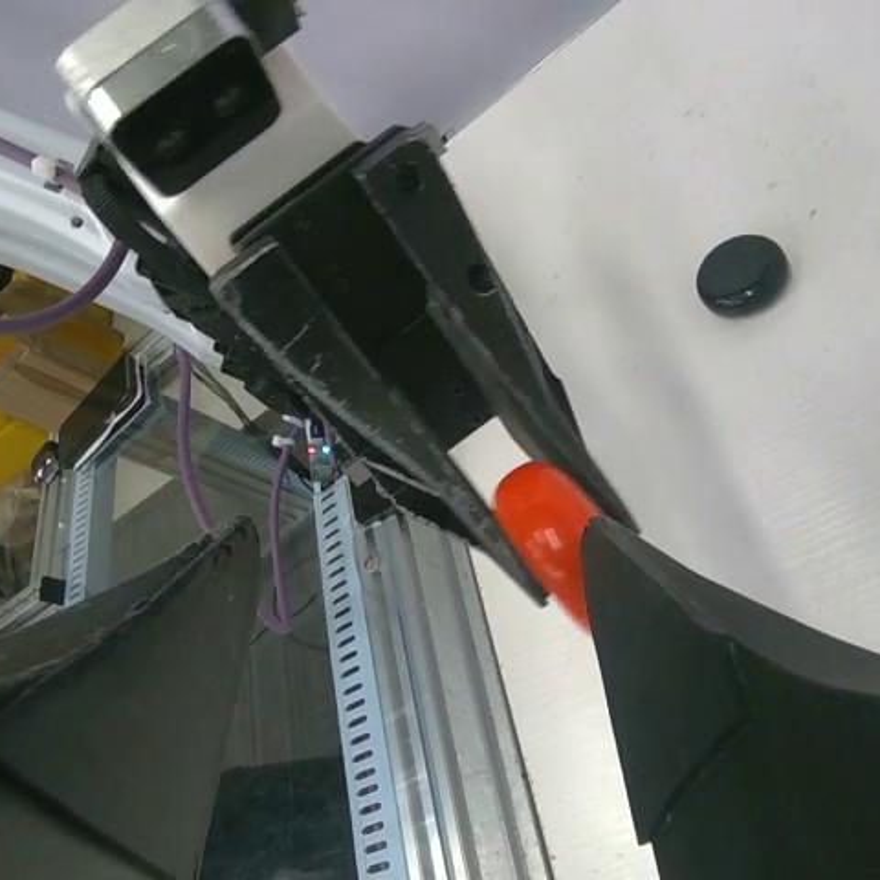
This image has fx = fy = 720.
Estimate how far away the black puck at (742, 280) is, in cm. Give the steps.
Actual size ~ 4.6 cm
Edge pixels: (742, 235), (742, 314)
Size in pixels = 314 - 235 = 79 px
Distance from the camera = focal length * actual size / size in pixels = 720 * 4.6 / 79 = 41.9 cm
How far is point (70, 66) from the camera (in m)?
0.157
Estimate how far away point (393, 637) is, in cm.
48.2
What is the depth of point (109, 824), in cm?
7.9
